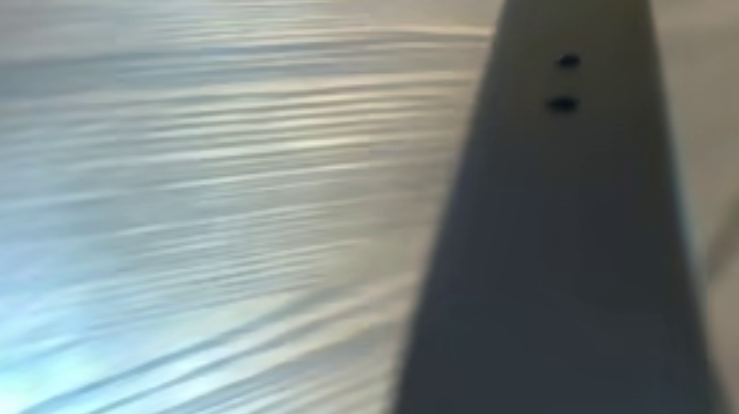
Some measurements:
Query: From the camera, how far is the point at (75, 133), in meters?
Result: 0.270m
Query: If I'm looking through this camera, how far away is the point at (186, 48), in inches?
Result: 10.8in
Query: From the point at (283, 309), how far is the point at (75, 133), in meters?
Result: 0.095m
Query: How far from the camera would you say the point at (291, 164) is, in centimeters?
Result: 30.2cm
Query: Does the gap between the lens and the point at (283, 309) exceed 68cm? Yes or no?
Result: no
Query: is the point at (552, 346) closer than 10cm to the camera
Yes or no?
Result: yes
